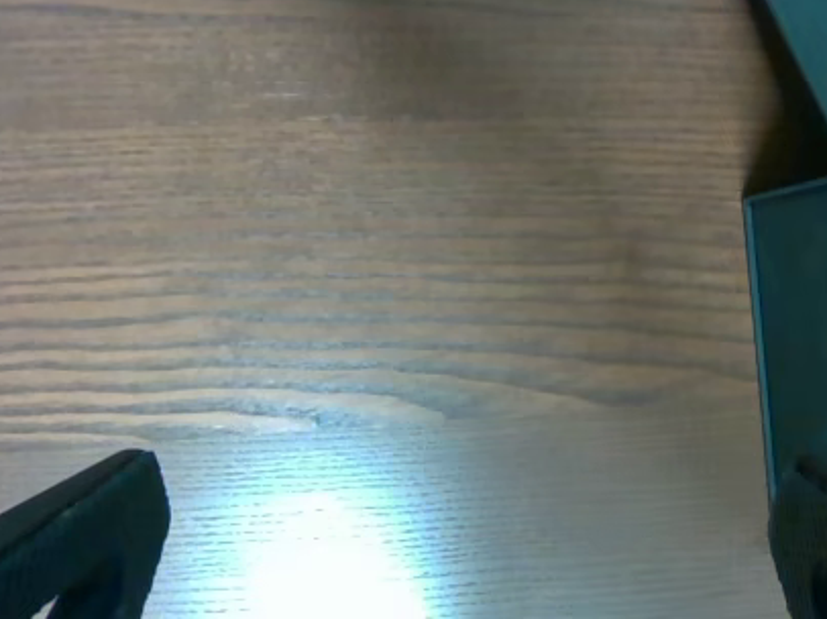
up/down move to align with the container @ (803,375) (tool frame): down by 4 inches
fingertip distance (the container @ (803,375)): 10 inches
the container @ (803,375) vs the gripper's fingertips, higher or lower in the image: higher
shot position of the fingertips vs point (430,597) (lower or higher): higher
